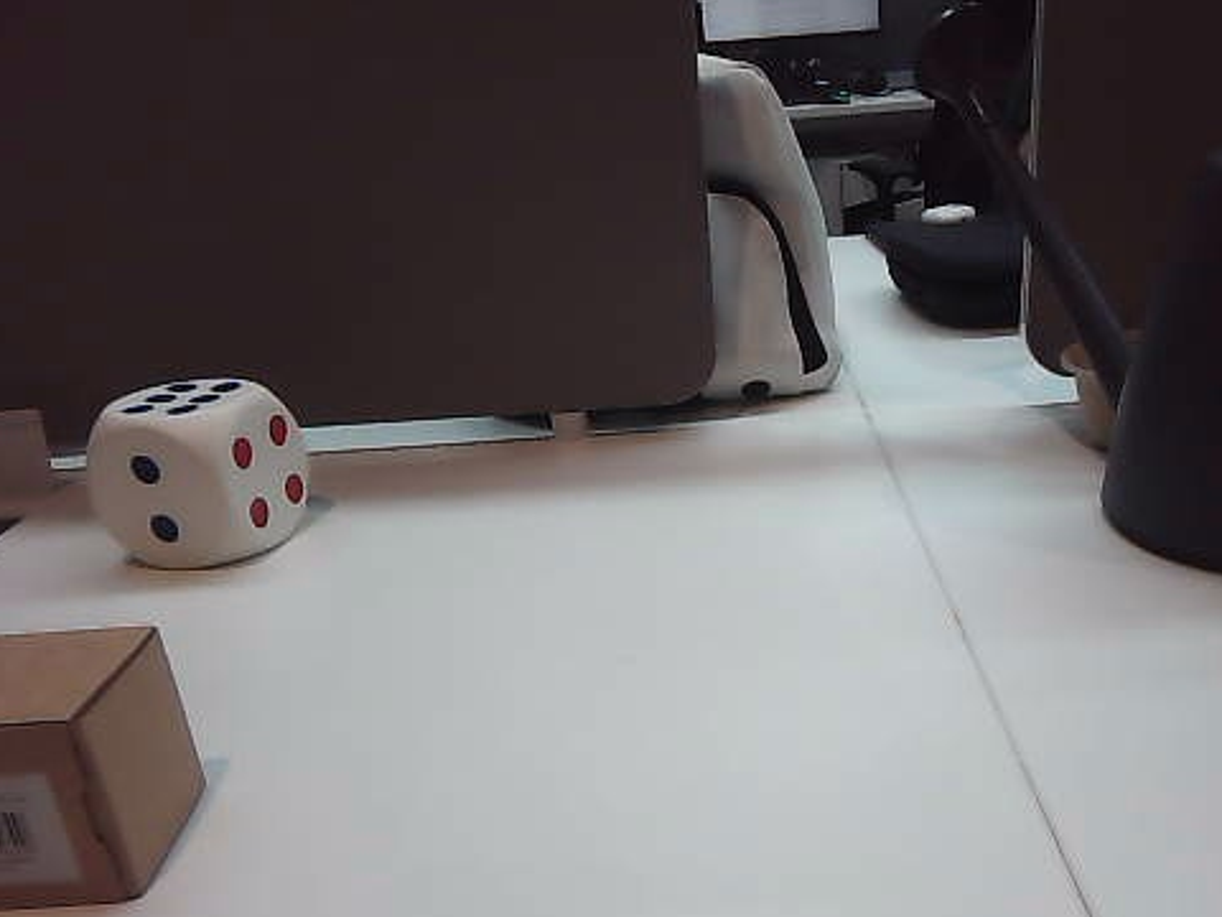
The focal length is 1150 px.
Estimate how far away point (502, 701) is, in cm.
46.8
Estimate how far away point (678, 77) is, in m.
0.658
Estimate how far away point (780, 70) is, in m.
3.378
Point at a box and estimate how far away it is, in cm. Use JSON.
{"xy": [52, 775], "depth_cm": 34.9}
